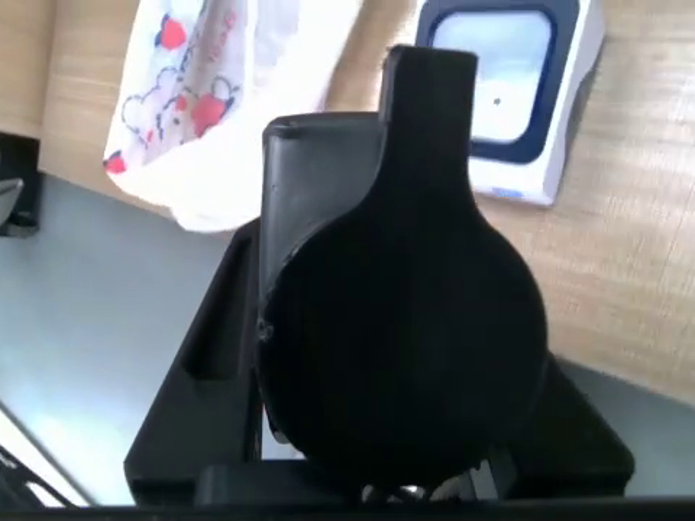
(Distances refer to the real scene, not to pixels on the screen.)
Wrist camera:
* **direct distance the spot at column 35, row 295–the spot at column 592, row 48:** 93.7 inches
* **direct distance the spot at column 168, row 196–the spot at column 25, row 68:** 17.4 inches
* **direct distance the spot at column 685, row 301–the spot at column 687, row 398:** 2.1 inches
